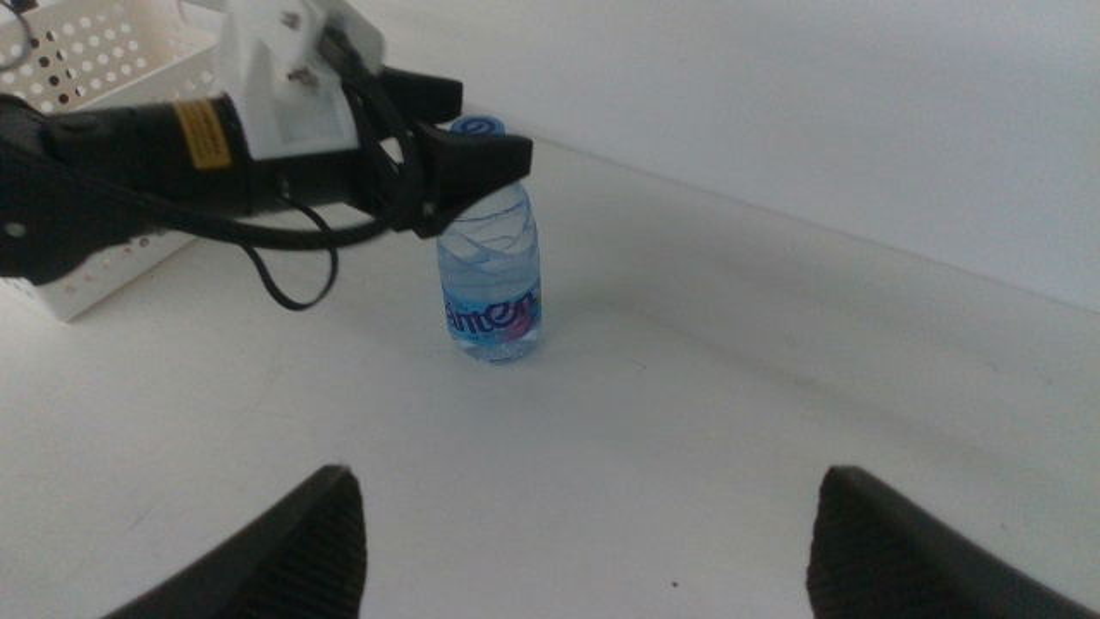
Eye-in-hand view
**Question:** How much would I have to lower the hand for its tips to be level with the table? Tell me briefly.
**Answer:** The drop is 282mm.

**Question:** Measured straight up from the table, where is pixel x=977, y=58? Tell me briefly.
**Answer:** Its height is 158mm.

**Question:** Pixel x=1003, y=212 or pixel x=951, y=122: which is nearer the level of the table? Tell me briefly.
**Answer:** It's pixel x=1003, y=212.

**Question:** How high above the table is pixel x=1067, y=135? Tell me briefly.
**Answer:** Its height is 121mm.

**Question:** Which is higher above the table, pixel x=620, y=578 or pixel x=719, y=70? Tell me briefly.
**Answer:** Pixel x=719, y=70 is higher.

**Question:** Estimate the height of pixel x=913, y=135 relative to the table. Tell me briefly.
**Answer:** Its height is 93mm.

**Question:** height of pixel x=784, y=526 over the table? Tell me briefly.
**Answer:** Its height is 0mm.

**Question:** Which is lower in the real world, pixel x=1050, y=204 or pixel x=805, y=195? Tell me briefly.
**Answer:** Pixel x=805, y=195 is lower.

